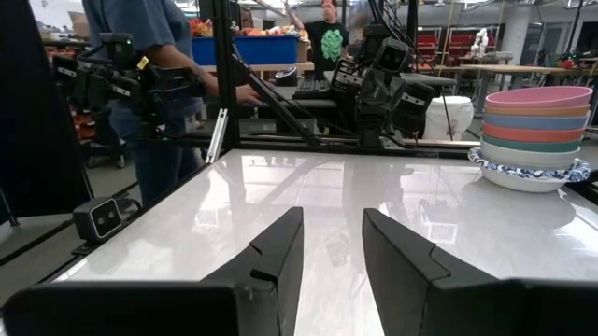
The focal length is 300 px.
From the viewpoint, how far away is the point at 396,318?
74 mm

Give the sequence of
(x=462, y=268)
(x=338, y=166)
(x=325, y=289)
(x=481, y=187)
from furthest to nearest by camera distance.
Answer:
(x=338, y=166), (x=481, y=187), (x=325, y=289), (x=462, y=268)

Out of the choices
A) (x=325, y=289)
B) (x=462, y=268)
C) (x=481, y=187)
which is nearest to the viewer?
(x=462, y=268)

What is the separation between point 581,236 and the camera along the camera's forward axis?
0.427 m

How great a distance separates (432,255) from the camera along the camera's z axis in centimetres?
6.9

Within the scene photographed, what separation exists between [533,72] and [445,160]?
4151 mm

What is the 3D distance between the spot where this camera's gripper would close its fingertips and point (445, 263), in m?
0.049

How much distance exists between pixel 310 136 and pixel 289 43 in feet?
7.556

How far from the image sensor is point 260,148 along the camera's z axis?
0.854 m

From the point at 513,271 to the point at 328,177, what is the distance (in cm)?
36.5

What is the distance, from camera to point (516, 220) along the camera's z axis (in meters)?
0.471

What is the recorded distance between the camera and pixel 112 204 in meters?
0.444

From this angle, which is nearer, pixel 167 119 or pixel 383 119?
pixel 383 119

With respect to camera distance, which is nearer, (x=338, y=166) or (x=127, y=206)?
(x=127, y=206)

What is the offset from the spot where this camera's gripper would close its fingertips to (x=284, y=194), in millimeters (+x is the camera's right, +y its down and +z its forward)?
(-43, 28, 463)

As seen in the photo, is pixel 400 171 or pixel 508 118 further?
pixel 400 171

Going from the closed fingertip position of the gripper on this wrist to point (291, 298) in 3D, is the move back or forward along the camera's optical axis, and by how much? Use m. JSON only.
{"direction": "back", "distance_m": 0.033}

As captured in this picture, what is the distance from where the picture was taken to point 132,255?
402 millimetres

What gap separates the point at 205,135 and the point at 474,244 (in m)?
0.753

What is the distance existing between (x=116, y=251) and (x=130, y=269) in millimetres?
56

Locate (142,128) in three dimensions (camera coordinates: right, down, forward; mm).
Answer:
(-496, -129, 933)

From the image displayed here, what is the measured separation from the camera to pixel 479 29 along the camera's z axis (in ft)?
13.757

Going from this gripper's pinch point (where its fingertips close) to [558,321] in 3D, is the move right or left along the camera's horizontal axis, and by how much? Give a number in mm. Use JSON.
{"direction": "right", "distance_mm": 19}

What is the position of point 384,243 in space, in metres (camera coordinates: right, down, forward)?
(0.022, 0.019, 0.080)

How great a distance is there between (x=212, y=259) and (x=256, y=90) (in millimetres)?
530

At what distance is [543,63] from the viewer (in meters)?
4.112

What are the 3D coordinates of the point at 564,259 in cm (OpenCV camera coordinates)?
(33.4, 11.5, 38.0)
